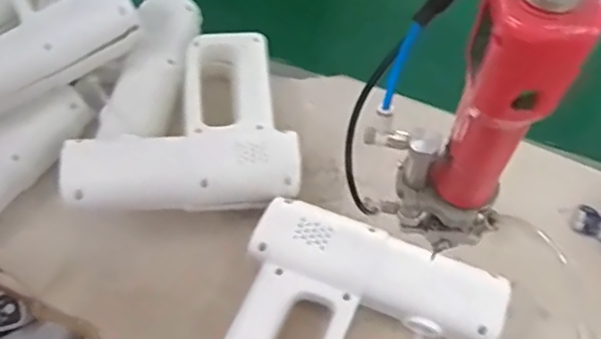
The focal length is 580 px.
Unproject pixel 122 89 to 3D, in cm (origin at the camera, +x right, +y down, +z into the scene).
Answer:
(-18.4, -8.2, 58.6)

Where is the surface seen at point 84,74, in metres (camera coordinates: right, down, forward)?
(-0.220, -0.096, 0.576)

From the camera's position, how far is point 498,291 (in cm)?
48.1

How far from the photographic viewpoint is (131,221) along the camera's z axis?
568 millimetres

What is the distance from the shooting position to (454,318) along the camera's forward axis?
47.1cm

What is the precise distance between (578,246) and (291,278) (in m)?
0.27

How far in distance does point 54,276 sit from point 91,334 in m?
0.07

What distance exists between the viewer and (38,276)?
0.54 meters

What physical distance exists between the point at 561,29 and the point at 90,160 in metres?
0.40

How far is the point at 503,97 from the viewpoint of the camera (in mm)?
221

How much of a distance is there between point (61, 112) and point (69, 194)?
0.423 ft

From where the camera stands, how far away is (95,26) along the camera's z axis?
54.8cm

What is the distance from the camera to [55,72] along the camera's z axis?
55.4 centimetres

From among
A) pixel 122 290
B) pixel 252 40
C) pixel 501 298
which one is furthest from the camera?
pixel 252 40

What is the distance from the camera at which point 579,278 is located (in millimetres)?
540

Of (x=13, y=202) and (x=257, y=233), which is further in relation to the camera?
(x=13, y=202)

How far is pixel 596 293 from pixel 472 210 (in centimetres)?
27.5

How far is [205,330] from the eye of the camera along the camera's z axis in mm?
506

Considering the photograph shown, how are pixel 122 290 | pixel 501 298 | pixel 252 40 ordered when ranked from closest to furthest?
pixel 501 298 < pixel 122 290 < pixel 252 40

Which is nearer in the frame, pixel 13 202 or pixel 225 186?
pixel 225 186

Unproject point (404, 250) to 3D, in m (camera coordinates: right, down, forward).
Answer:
(0.086, 0.067, 0.490)
